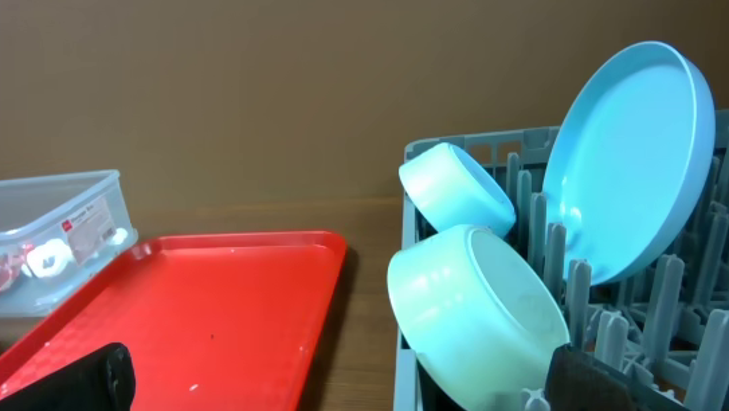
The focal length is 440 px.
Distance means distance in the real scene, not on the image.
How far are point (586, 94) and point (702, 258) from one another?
0.516 ft

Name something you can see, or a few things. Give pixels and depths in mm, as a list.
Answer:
- mint-green bowl (479, 306): 219 mm

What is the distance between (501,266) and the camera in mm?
256

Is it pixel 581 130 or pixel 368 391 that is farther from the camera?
pixel 581 130

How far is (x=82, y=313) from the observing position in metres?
0.456

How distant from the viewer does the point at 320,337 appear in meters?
0.382

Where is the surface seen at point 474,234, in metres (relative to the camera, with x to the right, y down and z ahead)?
(0.064, 0.017, 0.260)

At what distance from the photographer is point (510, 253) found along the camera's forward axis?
0.283 metres

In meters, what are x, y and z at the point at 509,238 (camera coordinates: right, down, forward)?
(0.138, 0.032, 0.425)

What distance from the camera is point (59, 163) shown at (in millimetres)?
694

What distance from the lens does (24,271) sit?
44.4 cm

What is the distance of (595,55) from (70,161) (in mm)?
782

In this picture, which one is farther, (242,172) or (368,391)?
(242,172)

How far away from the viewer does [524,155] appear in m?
0.517

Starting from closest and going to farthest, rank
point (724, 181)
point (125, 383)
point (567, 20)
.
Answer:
1. point (125, 383)
2. point (724, 181)
3. point (567, 20)

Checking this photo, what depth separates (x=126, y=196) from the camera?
0.705 m

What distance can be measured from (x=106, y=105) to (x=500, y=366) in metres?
0.662

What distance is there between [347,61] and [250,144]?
7.39 inches
